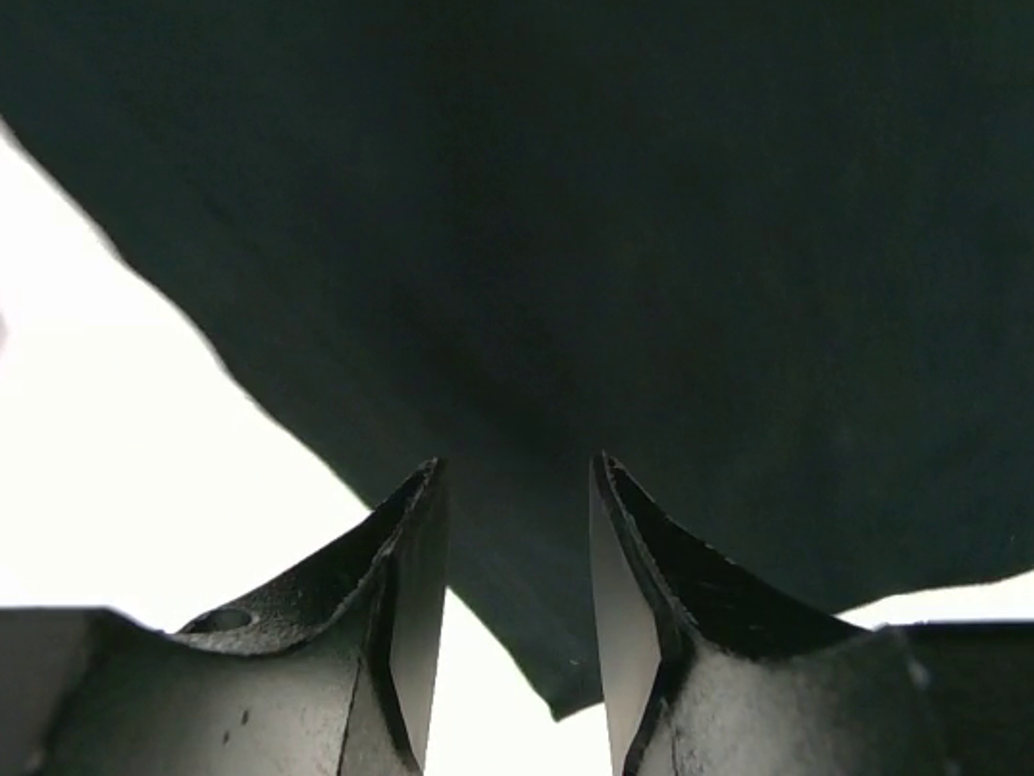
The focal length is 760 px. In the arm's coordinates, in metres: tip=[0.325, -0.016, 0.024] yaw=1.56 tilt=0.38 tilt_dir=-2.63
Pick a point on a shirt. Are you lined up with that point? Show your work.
Shirt: pixel (669, 206)
Where the gripper would land: (530, 435)
Offset right in the image ≈ 0.025 m
Offset up in the image ≈ 0.051 m
Image right, in the arm's axes = (cos(yaw), sin(yaw)) = (cos(1.56), sin(1.56)) = (0.011, 1.000)
Image up, in the arm's axes = (-sin(yaw), cos(yaw)) = (-1.000, 0.011)
Move = offset right × image right + offset up × image up = 0.025 × (0.011, 1.000) + 0.051 × (-1.000, 0.011) = (-0.051, 0.026) m
Target = tip + move = (0.325, -0.016) + (-0.051, 0.026) = (0.274, 0.010) m
Length of the move = √((-0.051)² + 0.026²) = 0.057 m
Lined up (within 0.02 m)? 0.057 ≥ 0.02, so no
